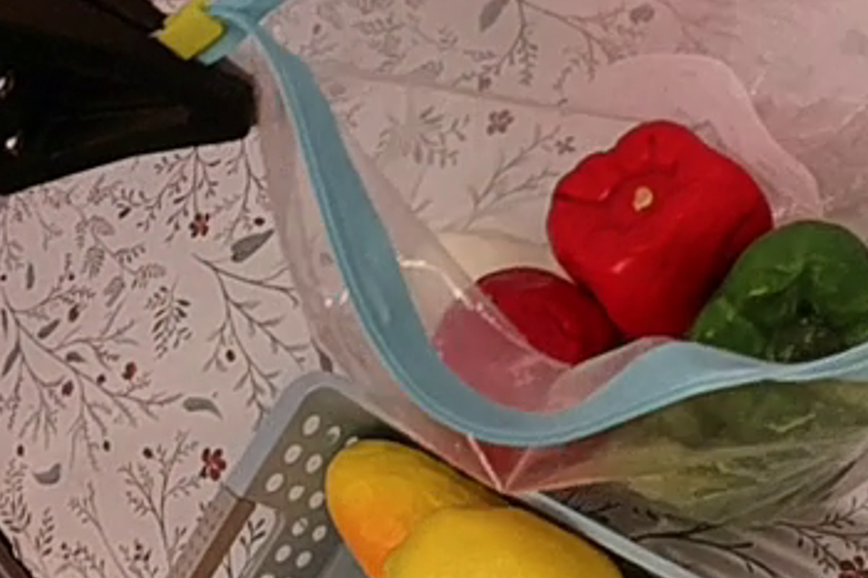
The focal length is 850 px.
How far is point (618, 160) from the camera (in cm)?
28.6
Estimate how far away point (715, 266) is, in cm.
26.8
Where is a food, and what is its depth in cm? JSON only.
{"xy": [383, 484], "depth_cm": 32.5}
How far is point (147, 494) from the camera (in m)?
0.44
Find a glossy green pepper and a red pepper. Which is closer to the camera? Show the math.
Glossy green pepper: at (807, 293), depth ≈ 22.7 cm
Red pepper: at (653, 219), depth ≈ 26.7 cm
Compare the depths: 22.7 < 26.7
Closer: glossy green pepper
